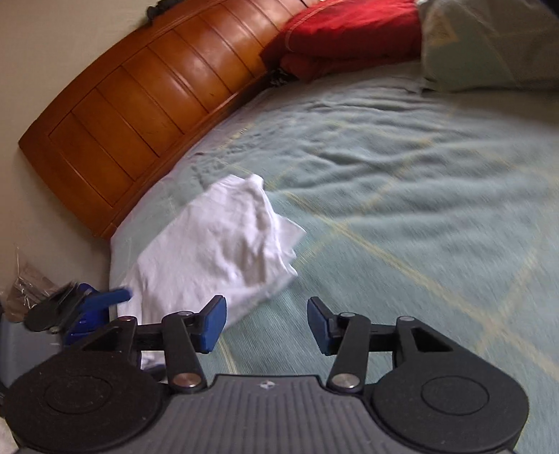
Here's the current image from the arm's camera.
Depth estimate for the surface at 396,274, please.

About 18.0 cm from the camera.

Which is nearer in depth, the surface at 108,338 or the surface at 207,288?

That's the surface at 108,338.

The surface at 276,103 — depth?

It's about 71.9 cm away.

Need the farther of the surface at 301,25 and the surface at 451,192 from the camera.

The surface at 301,25 lies farther out.

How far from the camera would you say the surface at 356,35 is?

Around 51.3 cm.

